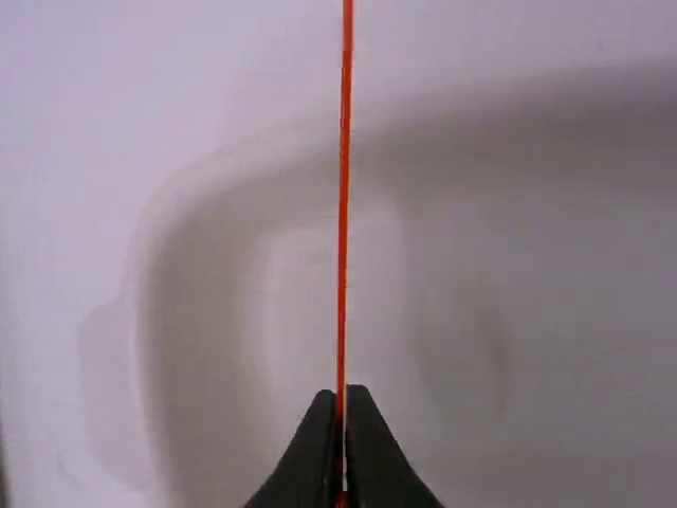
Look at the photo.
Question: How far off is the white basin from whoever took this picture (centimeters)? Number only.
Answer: 12.7

